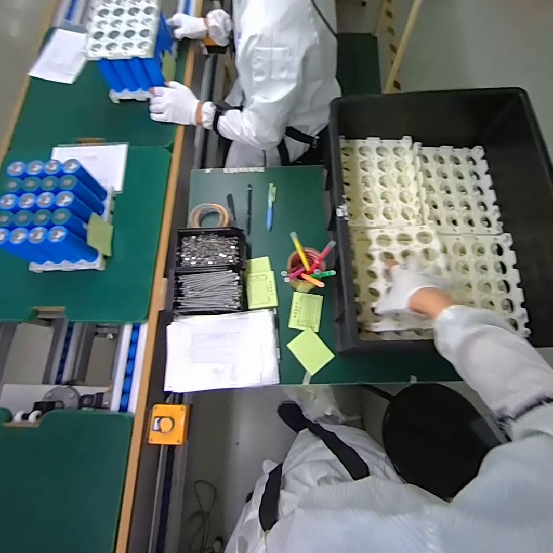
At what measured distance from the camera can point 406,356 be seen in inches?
28.82

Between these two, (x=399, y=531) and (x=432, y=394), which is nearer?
(x=399, y=531)

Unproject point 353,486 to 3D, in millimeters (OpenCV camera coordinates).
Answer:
(100, 273, 412)

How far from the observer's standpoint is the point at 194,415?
4.018 ft

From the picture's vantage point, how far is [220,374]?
736 millimetres

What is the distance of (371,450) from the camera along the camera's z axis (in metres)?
0.61

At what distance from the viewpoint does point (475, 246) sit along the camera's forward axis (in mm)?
731

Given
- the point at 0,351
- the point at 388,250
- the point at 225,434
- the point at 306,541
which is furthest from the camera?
the point at 225,434

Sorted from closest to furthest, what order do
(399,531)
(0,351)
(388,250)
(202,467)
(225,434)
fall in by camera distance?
(399,531) → (388,250) → (0,351) → (202,467) → (225,434)

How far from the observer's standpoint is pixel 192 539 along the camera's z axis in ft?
4.03

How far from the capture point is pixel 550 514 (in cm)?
22.2

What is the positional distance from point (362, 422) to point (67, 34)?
1.75 meters

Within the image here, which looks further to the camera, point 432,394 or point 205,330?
point 432,394

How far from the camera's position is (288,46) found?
2.205 feet

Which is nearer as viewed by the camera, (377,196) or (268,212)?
(377,196)

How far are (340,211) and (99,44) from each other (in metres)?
0.80

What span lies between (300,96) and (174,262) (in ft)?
1.74

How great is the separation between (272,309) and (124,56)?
0.77m

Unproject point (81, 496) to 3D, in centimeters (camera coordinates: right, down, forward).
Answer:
(-49.4, 55.6, 80.3)

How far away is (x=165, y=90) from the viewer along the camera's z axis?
90.0 centimetres

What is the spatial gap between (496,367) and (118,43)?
1097 millimetres

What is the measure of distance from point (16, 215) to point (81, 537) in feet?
2.57

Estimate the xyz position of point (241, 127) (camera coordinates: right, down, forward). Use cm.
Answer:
(-9.9, -41.9, 89.2)
